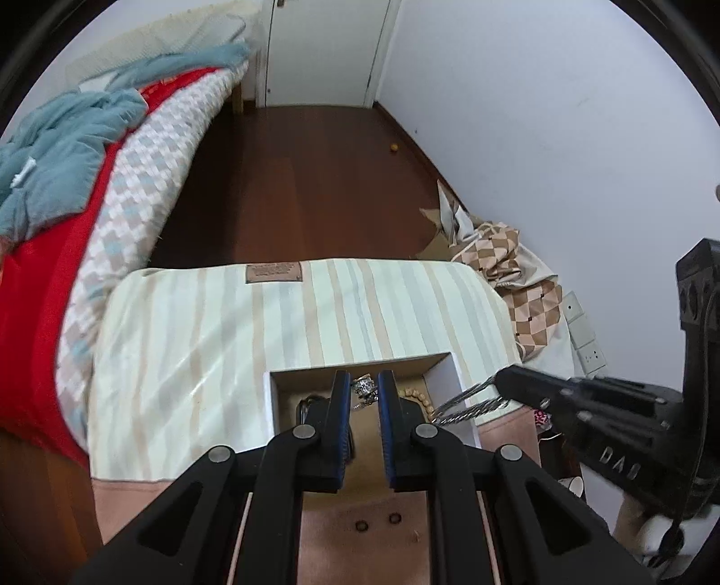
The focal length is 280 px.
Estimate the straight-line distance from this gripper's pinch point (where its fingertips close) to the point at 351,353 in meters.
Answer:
0.186

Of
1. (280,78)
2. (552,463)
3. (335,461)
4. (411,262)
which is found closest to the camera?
(335,461)

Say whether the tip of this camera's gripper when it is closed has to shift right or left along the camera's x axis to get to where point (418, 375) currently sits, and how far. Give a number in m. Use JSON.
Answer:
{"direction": "right", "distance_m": 0.066}

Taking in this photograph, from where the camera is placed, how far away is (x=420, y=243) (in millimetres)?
1100

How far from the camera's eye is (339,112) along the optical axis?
1703mm

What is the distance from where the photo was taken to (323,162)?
1.279 m

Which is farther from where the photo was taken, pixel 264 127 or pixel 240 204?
pixel 264 127

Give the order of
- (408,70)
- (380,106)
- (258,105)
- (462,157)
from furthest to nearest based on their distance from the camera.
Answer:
1. (380,106)
2. (258,105)
3. (408,70)
4. (462,157)

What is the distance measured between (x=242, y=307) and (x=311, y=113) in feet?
6.353

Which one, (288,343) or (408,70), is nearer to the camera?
(288,343)

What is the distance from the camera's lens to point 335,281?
0.359 m

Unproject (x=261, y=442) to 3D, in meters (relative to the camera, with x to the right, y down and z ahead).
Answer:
(-0.102, 0.139, 0.242)

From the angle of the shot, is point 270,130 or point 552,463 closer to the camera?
point 552,463

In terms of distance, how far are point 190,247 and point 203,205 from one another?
245 millimetres

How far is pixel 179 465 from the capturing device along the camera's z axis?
0.657 ft

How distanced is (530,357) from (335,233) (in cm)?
80.3

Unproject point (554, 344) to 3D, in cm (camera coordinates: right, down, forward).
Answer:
(60.0, 12.1, 70.3)

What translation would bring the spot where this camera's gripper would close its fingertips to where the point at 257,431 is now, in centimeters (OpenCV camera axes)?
(-10.6, 9.4, 11.5)

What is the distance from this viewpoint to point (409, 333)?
0.344m

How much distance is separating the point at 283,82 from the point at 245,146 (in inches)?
31.70

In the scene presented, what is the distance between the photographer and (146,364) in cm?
24.5

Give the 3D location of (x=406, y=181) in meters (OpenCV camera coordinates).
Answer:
(0.232, -0.648, 1.324)

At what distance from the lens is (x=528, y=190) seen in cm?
79.4

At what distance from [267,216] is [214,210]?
0.801ft

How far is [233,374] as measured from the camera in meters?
0.269

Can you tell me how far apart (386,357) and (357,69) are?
2213mm

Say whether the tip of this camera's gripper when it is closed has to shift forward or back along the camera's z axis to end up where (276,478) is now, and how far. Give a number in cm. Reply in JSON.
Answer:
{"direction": "back", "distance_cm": 7.1}
